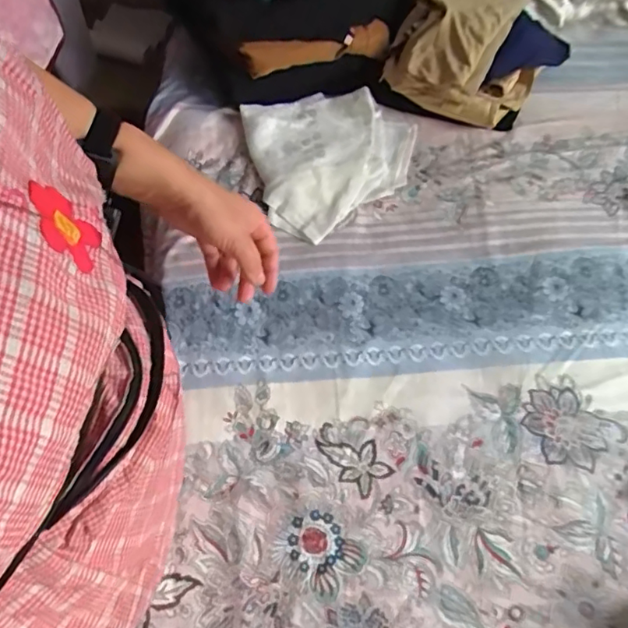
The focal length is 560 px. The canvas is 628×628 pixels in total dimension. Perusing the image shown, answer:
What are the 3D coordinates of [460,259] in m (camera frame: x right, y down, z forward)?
(0.212, -0.079, 0.806)

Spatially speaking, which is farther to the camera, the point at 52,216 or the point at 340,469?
the point at 340,469

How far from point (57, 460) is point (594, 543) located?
0.62 metres

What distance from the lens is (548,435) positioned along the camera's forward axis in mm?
699

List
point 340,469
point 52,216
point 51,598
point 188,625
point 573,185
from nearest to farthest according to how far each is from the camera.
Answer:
point 52,216
point 51,598
point 188,625
point 340,469
point 573,185

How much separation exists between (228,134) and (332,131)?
0.559ft

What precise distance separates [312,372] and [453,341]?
19.6 centimetres

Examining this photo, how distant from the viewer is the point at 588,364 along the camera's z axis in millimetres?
737

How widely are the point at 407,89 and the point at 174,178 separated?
0.58 metres

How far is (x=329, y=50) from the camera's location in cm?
88.9

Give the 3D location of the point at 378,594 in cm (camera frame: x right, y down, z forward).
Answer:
(7.0, 30.4, 62.2)

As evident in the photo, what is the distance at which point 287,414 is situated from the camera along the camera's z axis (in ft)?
2.33

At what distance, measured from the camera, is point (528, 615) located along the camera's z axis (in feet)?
2.01

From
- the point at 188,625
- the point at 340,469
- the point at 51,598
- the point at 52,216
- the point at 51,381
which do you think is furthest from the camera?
the point at 340,469

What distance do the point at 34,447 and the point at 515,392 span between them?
624 millimetres

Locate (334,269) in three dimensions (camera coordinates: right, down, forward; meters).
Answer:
(0.030, -0.064, 0.799)

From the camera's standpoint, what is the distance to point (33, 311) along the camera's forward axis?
226 mm

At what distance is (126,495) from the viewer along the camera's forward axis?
35.6 centimetres

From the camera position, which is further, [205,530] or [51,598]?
[205,530]

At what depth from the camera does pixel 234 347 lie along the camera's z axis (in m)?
0.75

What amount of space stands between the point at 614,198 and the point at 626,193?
0.070 feet

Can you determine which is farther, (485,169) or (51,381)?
(485,169)

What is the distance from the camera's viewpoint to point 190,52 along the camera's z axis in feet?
2.99
